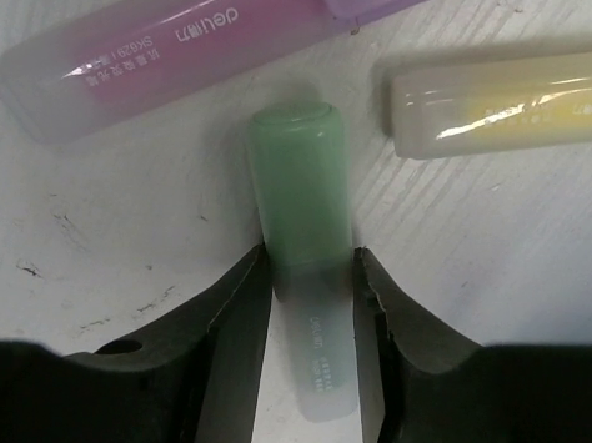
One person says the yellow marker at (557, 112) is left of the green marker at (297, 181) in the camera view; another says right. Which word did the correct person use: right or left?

right

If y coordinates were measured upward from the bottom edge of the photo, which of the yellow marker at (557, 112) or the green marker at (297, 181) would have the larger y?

the yellow marker

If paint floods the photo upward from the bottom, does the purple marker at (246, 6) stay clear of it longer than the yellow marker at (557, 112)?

yes

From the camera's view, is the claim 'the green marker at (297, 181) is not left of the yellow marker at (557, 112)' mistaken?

yes

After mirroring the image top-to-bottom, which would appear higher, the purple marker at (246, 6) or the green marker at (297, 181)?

the green marker

